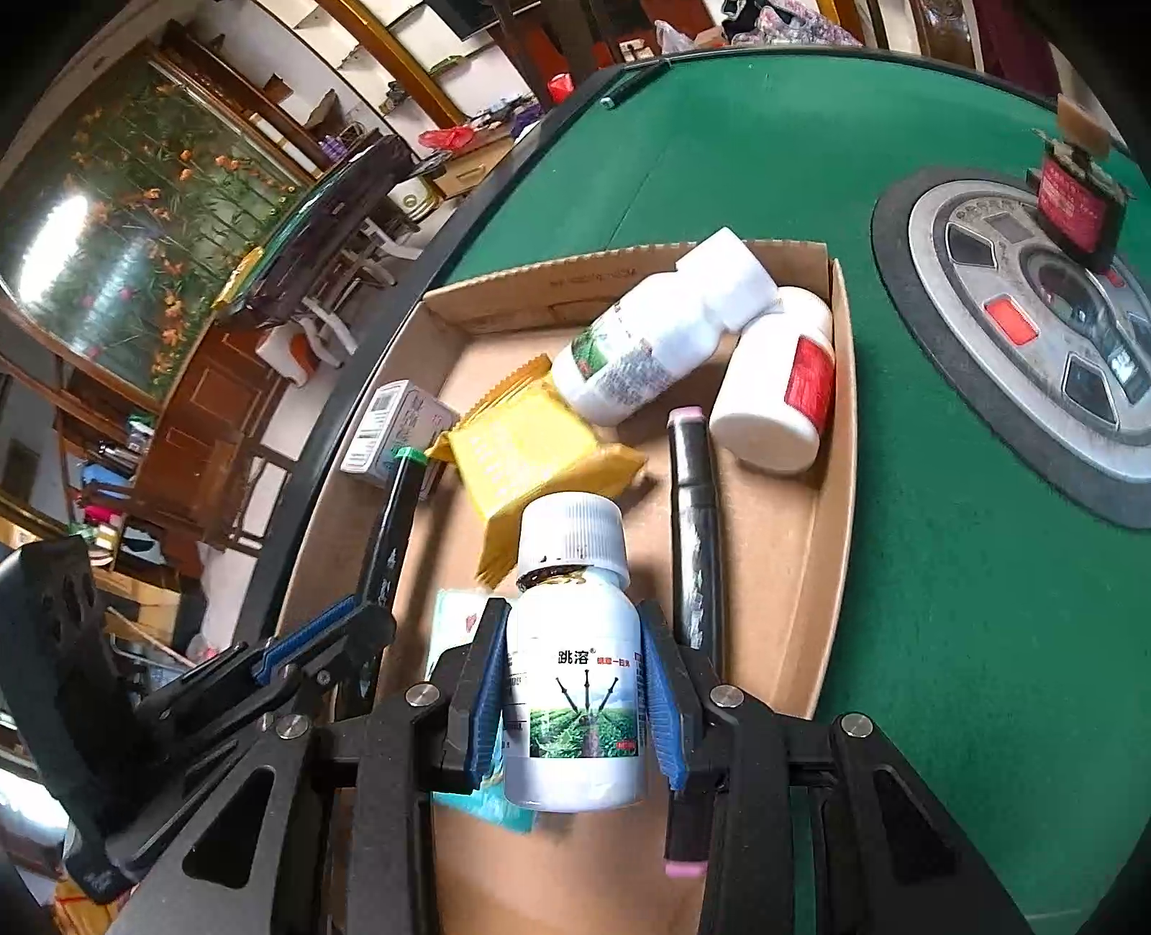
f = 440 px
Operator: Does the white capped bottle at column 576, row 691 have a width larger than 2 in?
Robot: No.
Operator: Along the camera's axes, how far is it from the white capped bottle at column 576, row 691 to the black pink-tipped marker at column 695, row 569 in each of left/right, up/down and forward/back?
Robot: 1.3 in to the right, 0.8 in up and 1.2 in forward.
